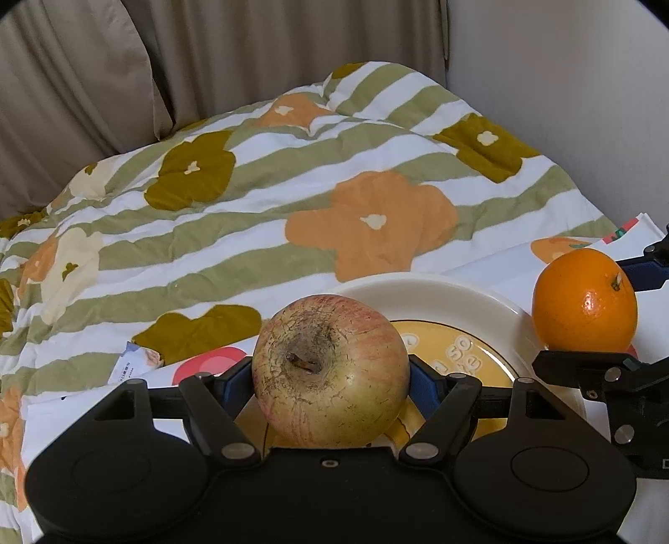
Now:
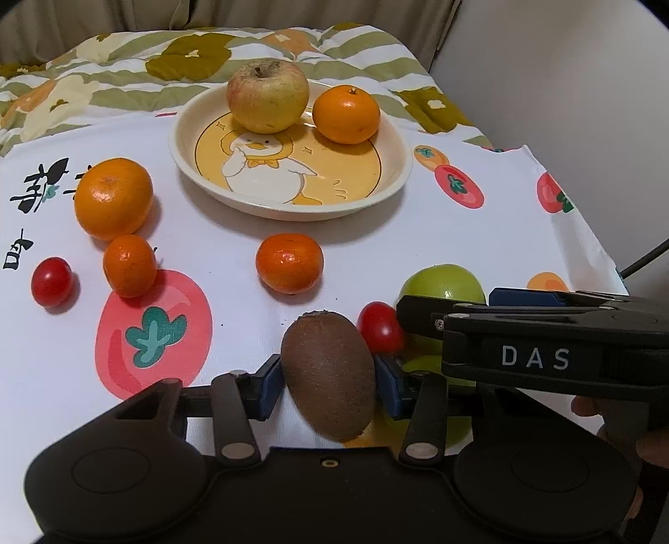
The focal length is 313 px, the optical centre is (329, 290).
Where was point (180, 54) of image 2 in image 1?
[178, 170]
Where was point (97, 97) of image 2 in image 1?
[104, 258]
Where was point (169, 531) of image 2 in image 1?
on the gripper
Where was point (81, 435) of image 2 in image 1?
on the gripper
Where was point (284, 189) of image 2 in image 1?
hidden
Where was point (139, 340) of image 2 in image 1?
out of view
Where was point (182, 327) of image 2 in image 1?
out of view
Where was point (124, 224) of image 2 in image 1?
out of view
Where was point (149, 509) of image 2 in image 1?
on the gripper
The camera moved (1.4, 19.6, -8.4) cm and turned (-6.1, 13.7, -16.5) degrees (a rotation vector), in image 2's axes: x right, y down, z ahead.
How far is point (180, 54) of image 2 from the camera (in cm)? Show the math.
Same point in image 1: (178, 170)
Lens distortion: too large to triangulate
Estimated depth: about 62.2 cm
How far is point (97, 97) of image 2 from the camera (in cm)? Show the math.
Same point in image 1: (104, 258)
Lens distortion: too large to triangulate
Estimated depth: about 48.4 cm
